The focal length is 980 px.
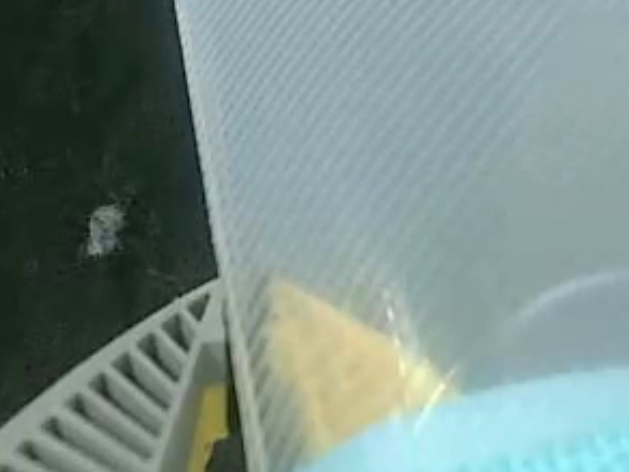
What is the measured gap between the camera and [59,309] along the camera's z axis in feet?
0.872

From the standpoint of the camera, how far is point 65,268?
266mm

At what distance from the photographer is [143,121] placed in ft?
0.876

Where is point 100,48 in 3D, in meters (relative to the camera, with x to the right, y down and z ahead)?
(-0.059, -0.052, 0.269)

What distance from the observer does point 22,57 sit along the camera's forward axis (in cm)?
27.0

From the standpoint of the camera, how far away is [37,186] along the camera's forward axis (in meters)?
0.267

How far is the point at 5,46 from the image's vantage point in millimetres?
271

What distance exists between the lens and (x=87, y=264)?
26.5 cm

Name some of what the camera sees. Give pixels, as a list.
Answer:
- pouch [584,98]

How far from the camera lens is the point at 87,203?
0.874ft
